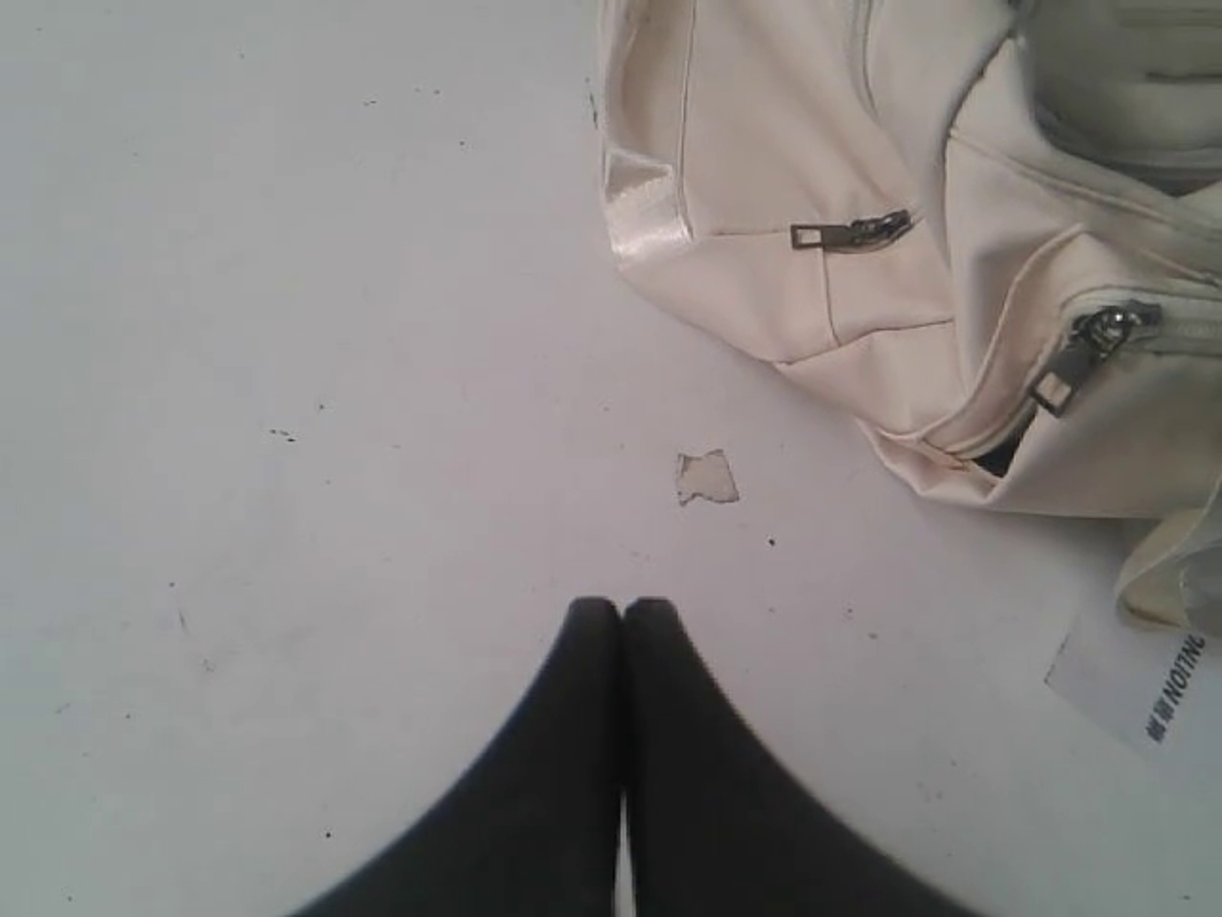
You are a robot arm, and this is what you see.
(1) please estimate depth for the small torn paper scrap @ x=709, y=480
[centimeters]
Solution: 32.1 centimeters
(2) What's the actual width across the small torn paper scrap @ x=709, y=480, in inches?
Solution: 0.8 inches
